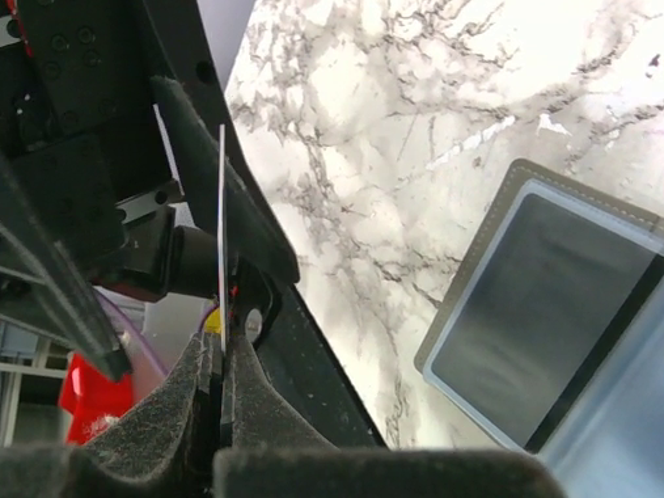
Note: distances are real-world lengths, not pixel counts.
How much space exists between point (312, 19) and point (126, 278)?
273 mm

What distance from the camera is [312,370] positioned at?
38.7cm

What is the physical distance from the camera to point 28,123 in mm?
183

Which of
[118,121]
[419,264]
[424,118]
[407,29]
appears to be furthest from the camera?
[407,29]

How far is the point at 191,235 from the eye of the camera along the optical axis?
0.491 meters

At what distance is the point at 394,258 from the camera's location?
334 millimetres

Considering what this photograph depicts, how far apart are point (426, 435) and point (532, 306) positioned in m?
0.096

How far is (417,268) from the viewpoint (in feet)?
1.037

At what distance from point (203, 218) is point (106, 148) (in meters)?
0.045

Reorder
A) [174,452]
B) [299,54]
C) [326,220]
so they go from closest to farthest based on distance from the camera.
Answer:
[174,452]
[326,220]
[299,54]

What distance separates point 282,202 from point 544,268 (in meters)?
0.290

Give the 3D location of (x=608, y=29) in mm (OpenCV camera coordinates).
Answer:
(108, -87, 246)

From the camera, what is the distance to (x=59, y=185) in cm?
18.8

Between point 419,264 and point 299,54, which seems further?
point 299,54

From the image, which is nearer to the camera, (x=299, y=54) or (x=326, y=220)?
(x=326, y=220)

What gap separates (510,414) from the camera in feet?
0.750

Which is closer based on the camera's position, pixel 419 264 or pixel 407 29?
pixel 419 264

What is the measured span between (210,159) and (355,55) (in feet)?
0.847

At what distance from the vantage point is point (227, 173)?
0.190 metres

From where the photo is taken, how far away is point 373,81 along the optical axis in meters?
0.394

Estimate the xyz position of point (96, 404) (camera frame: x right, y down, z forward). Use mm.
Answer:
(-326, 215, 739)

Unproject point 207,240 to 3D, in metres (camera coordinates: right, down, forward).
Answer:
(-0.111, -0.007, 0.494)

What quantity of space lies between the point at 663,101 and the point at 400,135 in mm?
155
